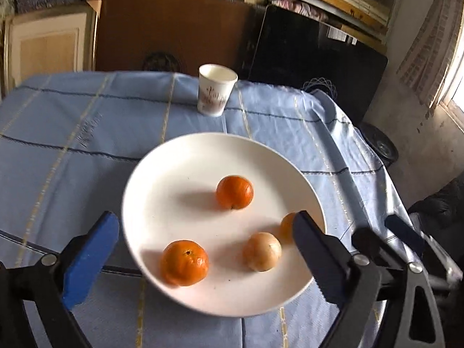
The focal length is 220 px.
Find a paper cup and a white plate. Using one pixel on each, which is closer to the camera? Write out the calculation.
Paper cup: pixel (217, 80), depth: about 37.2 cm
White plate: pixel (168, 202), depth: about 27.2 cm
Compare the depths: 27.2 < 37.2
Closer to the camera: white plate
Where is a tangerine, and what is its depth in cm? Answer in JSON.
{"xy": [185, 259], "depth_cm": 18.3}
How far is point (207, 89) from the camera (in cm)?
38.8
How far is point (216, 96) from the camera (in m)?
0.40
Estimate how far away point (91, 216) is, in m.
0.24
